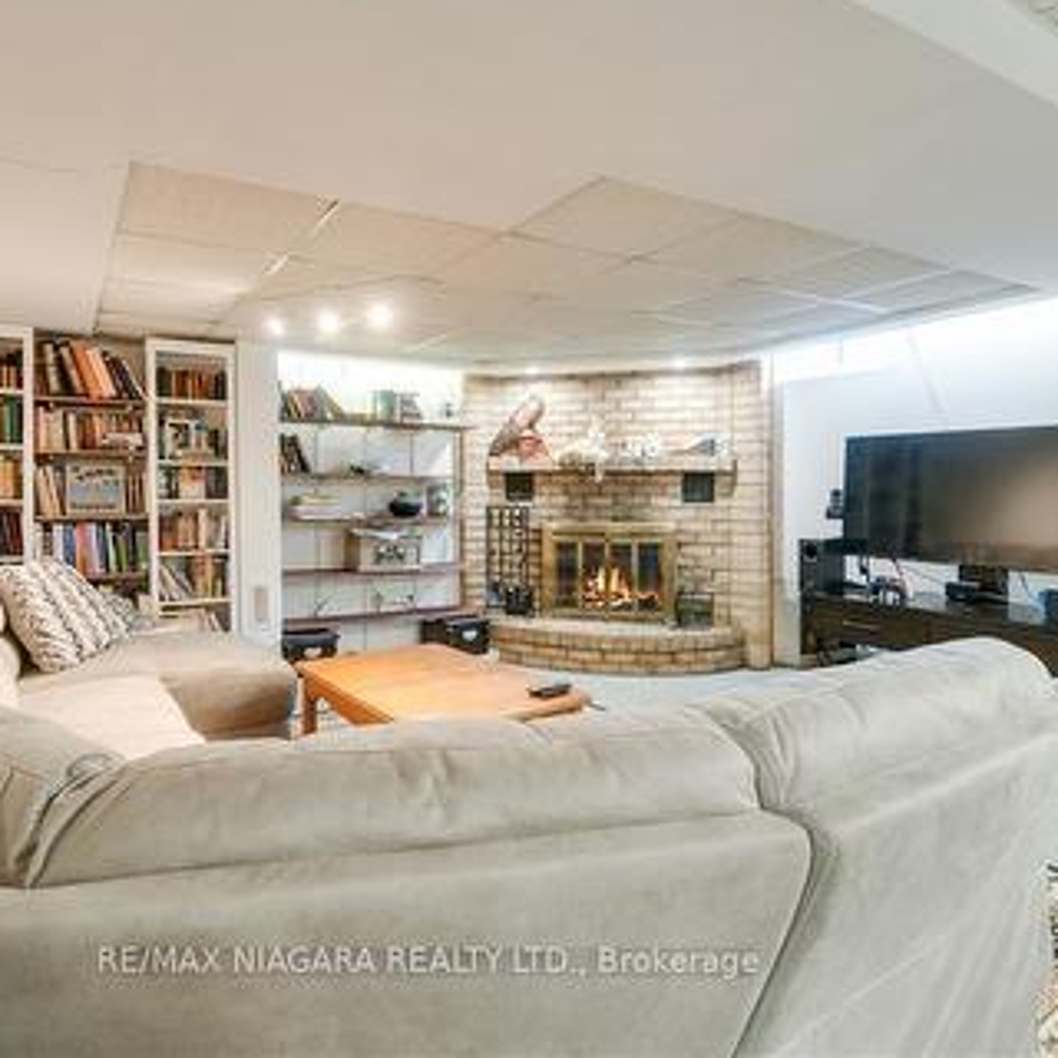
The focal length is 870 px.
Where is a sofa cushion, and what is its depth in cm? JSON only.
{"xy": [391, 791], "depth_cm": 135.5}
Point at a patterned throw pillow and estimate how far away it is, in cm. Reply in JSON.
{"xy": [57, 613], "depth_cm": 335.7}
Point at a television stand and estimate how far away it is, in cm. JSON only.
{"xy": [940, 626], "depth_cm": 366.6}
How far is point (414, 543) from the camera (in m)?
5.276
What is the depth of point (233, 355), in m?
4.508
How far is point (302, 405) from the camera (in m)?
4.892
